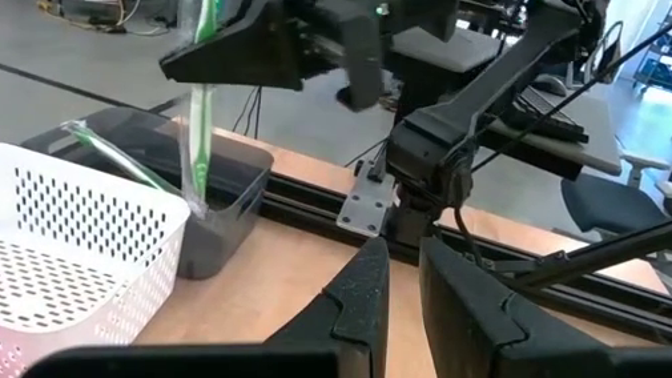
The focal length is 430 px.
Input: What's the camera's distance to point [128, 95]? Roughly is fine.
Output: 2799 mm
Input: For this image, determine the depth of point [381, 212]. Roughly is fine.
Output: 518 mm
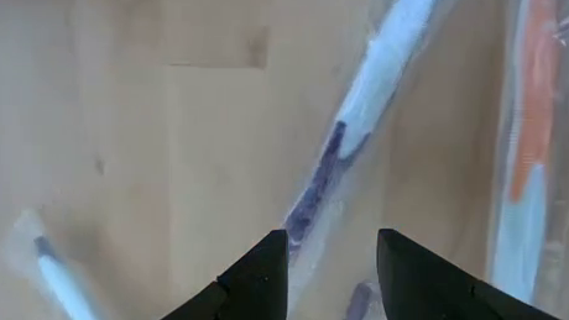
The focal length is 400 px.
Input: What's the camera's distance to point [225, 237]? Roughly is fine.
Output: 166 mm
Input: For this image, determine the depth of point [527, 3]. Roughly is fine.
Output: 108 mm
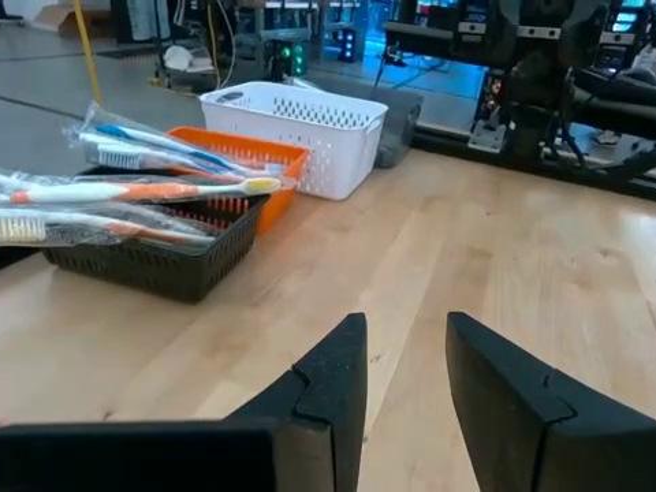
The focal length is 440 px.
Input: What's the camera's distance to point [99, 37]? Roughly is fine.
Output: 5813 mm
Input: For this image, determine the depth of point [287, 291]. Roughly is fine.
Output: 351 mm
